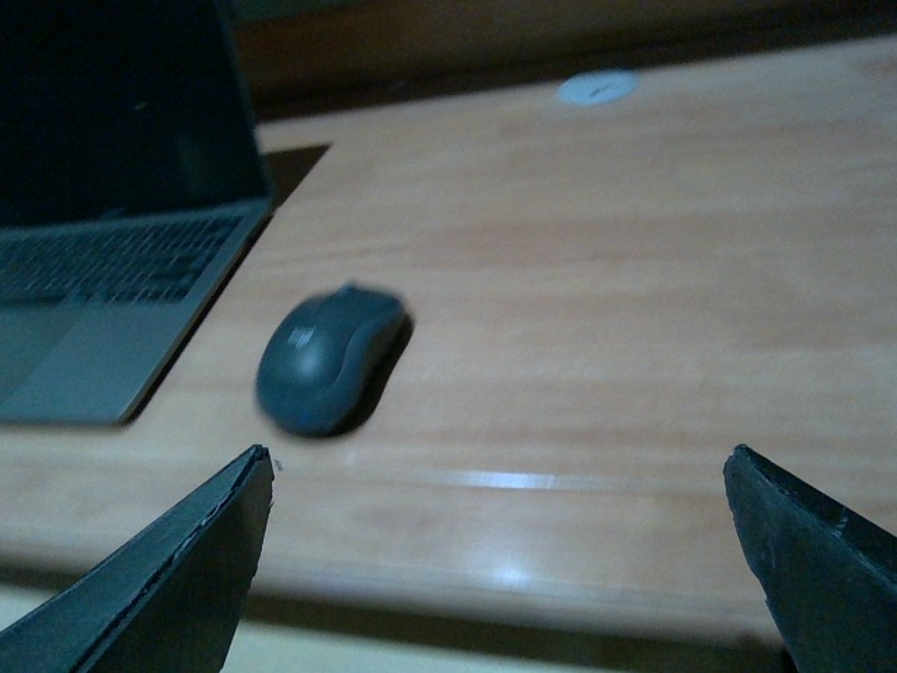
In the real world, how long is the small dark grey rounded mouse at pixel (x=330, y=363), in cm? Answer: 8.6 centimeters.
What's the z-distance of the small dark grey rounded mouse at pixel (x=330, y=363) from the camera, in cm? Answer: 25.6 centimeters, roughly.
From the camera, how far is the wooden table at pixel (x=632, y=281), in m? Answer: Looks like 0.321 meters.
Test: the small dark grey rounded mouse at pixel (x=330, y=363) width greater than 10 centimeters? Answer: no
